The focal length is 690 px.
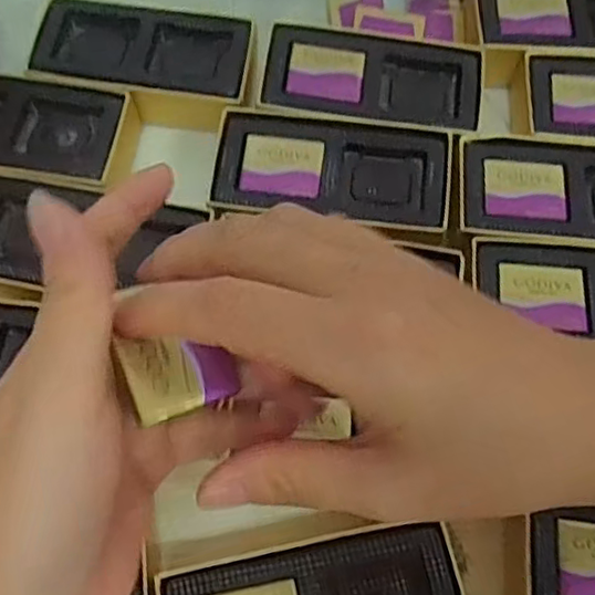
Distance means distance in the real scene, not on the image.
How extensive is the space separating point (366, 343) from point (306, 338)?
0.046ft

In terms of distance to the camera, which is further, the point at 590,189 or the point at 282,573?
the point at 590,189

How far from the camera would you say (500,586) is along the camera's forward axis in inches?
11.48

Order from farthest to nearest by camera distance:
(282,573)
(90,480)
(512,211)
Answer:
1. (512,211)
2. (282,573)
3. (90,480)

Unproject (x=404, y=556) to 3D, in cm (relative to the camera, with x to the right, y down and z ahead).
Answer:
(4.2, 10.2, 26.8)

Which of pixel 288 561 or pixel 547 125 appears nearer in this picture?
pixel 288 561

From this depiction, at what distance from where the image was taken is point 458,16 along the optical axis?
408mm

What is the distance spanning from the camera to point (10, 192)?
13.19 inches

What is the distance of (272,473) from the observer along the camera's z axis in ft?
0.605

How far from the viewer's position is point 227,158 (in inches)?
13.41

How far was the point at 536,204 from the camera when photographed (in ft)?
1.103

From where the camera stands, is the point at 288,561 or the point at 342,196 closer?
the point at 288,561

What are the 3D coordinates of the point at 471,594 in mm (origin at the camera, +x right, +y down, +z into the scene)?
(75, 127, 290)

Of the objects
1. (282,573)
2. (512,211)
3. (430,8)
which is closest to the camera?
(282,573)

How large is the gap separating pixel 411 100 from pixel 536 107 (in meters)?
0.064

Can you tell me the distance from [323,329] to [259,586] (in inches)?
5.75

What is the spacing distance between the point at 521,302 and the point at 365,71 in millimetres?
146

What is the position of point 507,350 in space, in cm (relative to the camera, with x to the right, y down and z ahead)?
(5.5, 1.4, 17.9)

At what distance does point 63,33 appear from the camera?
1.221 ft

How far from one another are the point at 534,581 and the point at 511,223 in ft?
0.527

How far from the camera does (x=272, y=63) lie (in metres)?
0.363

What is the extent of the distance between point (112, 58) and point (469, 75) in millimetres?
188

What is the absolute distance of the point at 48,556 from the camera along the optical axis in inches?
6.11
